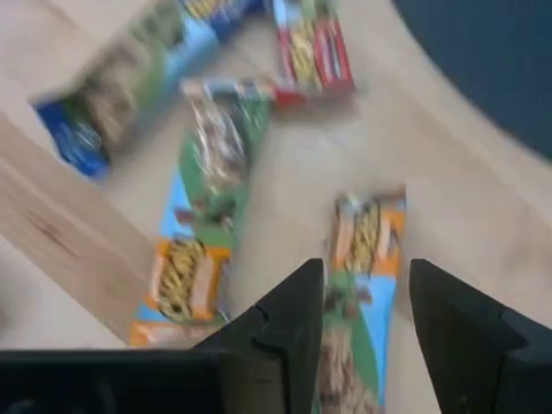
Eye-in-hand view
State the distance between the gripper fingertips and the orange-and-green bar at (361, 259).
roughly 6 centimeters
